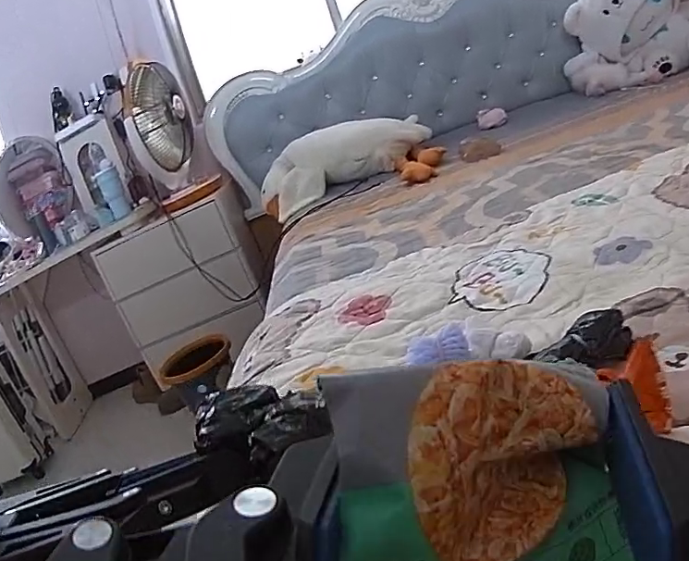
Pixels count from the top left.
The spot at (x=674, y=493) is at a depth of 7.1 centimetres.
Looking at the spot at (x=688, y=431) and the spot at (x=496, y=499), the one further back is the spot at (x=688, y=431).
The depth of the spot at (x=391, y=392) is 9.3 centimetres.
